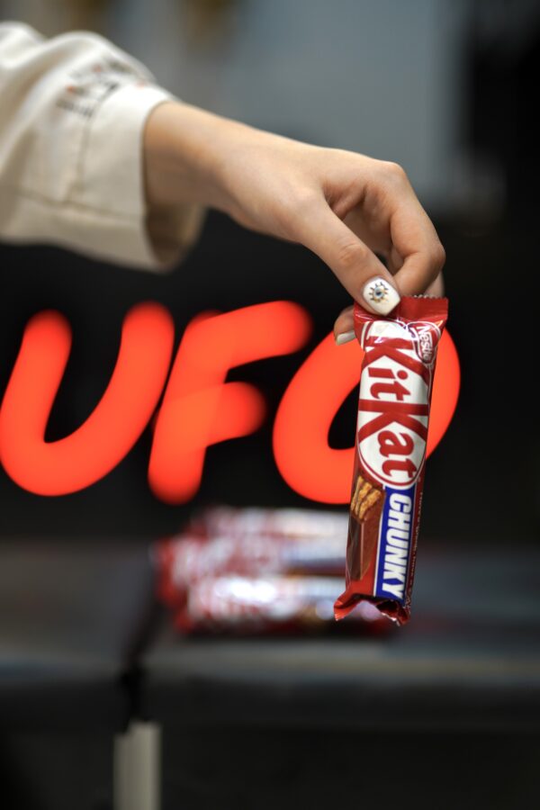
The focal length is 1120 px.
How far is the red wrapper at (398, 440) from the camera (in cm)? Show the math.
Edge pixels: (408, 297), (385, 615)
Actual size ~ 14.8 cm
Apparent size = sqrt((408 - 385)**2 + (615 - 297)**2) = 319 px
Depth = focal length * actual size / apparent size = 1120 * 14.8 / 319 = 52.0 cm
